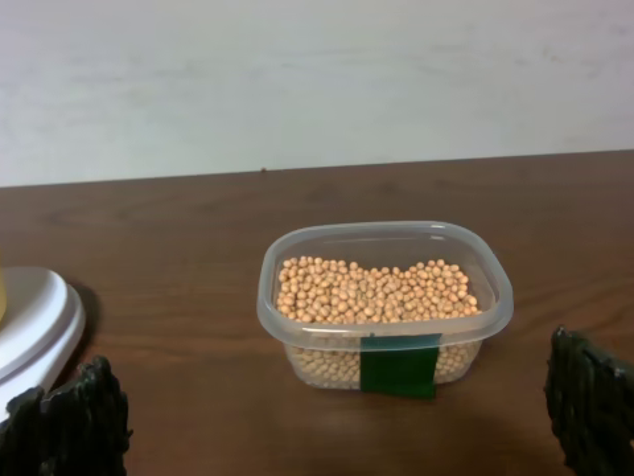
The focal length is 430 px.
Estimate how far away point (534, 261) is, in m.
0.406
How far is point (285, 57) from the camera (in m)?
0.538
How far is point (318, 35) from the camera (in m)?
0.526
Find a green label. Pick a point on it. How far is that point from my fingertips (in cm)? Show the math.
Where the fingertips would meet: at (318, 393), depth ≈ 9.5 cm
Green label: at (398, 370), depth ≈ 26.4 cm
Forward = object depth − fingertip depth = 26.4 − 9.5 = 16.9 cm
Right of the fingertips ≈ 4.9 cm
Down from the fingertips ≈ 4.8 cm
Total distance = √(forward² + right² + down²) = √(16.9² + 4.9² + 4.8²) = 18.2 cm
